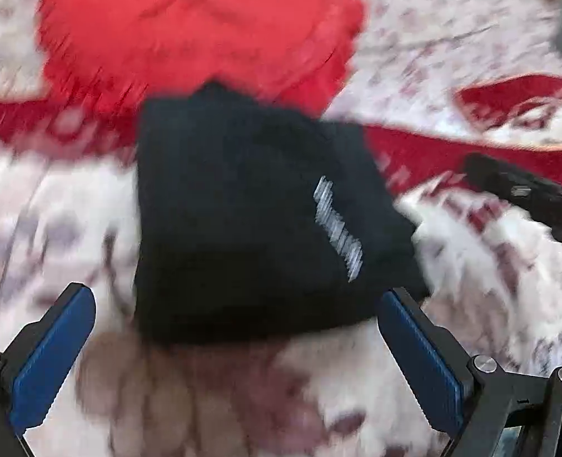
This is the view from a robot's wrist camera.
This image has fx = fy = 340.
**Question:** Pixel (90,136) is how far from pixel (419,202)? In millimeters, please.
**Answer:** 303mm

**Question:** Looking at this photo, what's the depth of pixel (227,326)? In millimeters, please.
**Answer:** 172mm

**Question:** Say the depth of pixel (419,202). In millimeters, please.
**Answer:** 300mm

